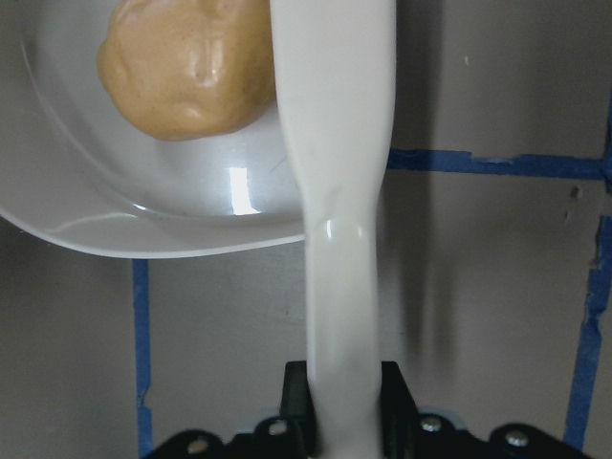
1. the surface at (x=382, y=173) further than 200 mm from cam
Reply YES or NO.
NO
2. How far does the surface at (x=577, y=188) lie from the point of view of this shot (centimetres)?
about 20.7 cm
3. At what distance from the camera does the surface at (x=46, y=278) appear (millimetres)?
about 276 mm
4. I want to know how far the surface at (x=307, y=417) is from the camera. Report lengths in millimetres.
about 124 mm
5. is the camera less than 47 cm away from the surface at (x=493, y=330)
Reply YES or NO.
YES
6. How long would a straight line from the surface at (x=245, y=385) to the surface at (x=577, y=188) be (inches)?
about 8.0 in
